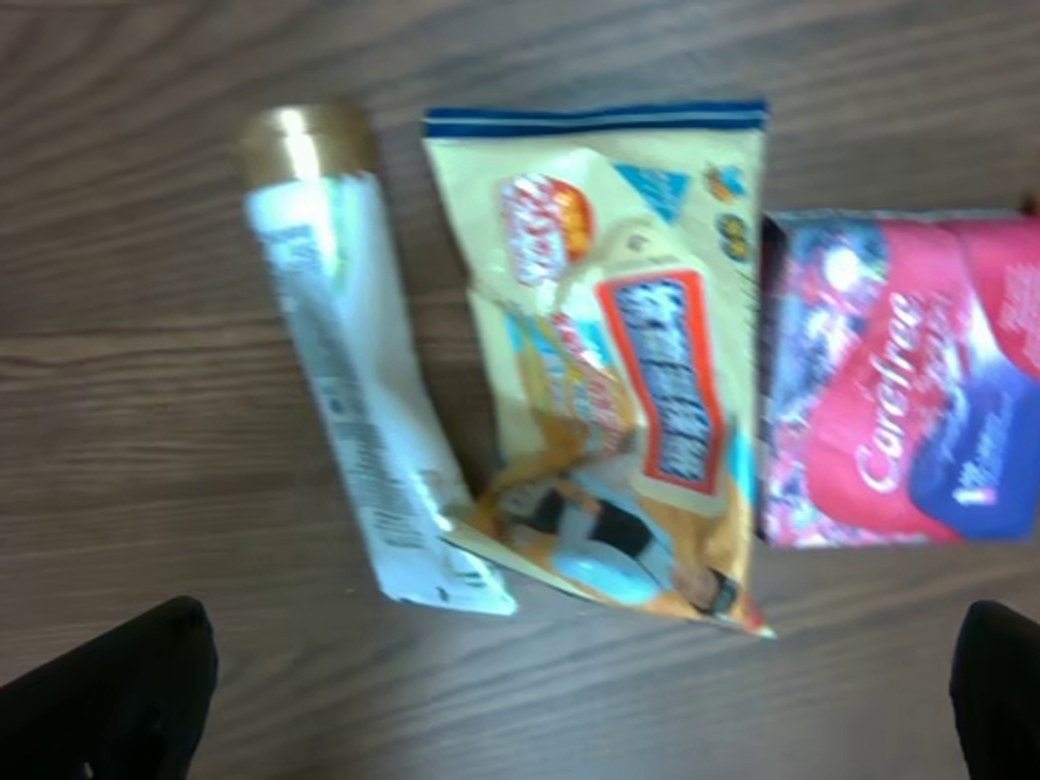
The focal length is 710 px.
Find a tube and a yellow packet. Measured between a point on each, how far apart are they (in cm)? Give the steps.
Tube: at (317, 215), depth ~ 24.2 cm
Yellow packet: at (601, 198), depth ~ 25.6 cm
Offset in the image plane ~ 9.9 cm
Depth offset = 25.6 - 24.2 = 1.4 cm
Distance = sqrt(offset in the image plane**2 + depth offset**2) = sqrt(9.9**2 + 1.4**2) = 10.0 cm
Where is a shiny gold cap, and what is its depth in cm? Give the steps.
Pixel: (302, 141)
Edge pixels: (239, 151), (370, 132)
Size in the image = sqrt((370 - 239)**2 + (151 - 132)**2) = 132 px
Physical size ~ 4.5 cm
Depth = focal length * physical size / size in the image = 710 * 4.5 / 132 = 24.2 cm
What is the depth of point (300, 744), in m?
0.354
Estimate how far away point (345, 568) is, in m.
0.331
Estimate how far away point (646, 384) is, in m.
0.271
